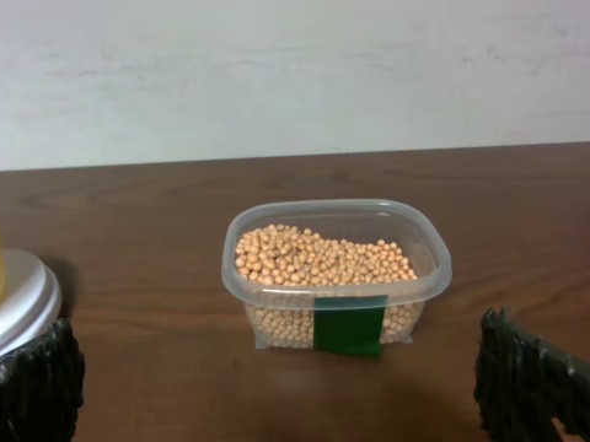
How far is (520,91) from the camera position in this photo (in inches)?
23.22

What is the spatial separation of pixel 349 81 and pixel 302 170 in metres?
0.139

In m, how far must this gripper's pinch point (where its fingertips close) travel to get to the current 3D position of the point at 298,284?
0.176

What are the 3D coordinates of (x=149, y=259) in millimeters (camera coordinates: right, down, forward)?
(-149, 40, 398)

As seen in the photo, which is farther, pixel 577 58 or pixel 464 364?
pixel 577 58

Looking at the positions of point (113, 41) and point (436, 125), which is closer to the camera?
point (113, 41)

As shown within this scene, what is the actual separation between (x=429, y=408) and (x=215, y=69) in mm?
470

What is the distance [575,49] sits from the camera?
22.26 inches

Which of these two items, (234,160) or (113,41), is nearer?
(113,41)

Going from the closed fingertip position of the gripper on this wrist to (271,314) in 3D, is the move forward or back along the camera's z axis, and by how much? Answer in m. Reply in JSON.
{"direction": "forward", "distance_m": 0.174}

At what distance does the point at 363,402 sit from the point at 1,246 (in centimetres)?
41.6

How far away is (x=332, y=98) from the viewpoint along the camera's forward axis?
1.875 feet

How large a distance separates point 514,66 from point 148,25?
1.647ft

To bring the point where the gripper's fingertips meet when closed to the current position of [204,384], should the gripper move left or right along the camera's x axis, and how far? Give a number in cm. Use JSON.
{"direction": "left", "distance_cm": 5.7}

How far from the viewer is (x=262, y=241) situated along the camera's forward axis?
1.014 feet

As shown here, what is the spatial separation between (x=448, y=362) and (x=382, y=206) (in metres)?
0.129

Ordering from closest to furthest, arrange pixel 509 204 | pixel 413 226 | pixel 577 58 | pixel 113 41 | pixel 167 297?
pixel 413 226 → pixel 167 297 → pixel 509 204 → pixel 113 41 → pixel 577 58

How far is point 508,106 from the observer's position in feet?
1.970

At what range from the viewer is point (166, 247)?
0.417 m

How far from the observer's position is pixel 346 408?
259 millimetres

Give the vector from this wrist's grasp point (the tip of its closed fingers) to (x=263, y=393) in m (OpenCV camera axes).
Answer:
(-0.016, 0.082, 0.174)

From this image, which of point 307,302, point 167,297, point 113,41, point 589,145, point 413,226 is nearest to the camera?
point 307,302

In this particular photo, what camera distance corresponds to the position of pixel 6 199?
20.39 inches

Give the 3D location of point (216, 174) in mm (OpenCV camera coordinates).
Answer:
(-111, -65, 561)

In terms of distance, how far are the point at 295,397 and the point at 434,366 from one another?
0.101 meters

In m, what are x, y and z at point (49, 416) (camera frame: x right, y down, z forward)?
(-0.050, 0.040, 0.078)

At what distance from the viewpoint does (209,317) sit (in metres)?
0.329
